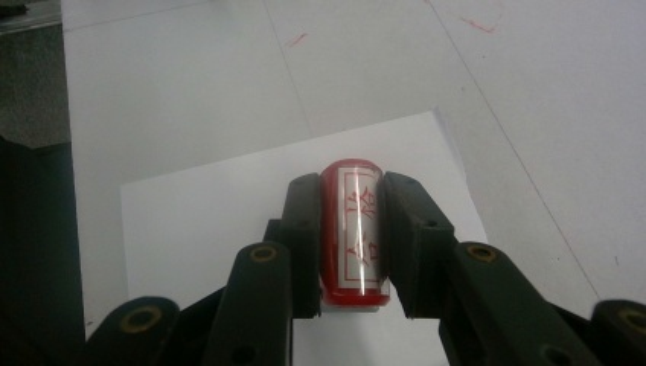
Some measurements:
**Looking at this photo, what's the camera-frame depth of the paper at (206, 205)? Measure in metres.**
0.143 m.

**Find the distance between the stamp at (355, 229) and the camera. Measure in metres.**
0.088 m.

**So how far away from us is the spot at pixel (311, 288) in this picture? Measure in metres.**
0.077 m.

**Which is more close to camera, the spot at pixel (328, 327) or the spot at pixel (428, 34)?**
The spot at pixel (328, 327).

